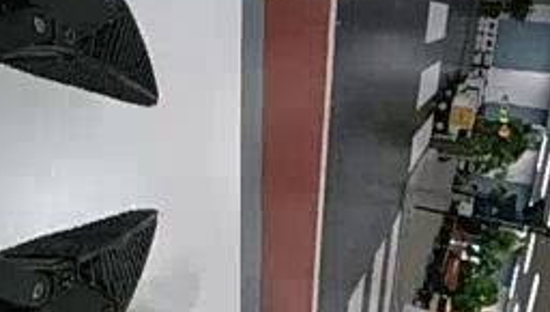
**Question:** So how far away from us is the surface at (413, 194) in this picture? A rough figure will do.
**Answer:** About 275 inches from the camera.

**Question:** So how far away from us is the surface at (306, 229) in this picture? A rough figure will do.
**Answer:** About 124 inches from the camera.

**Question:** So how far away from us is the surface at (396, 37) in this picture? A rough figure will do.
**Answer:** About 181 inches from the camera.

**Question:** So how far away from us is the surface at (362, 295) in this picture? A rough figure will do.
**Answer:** About 200 inches from the camera.

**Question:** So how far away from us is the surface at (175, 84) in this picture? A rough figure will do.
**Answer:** About 14 inches from the camera.

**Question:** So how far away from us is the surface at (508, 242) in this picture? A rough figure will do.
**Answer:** About 488 inches from the camera.

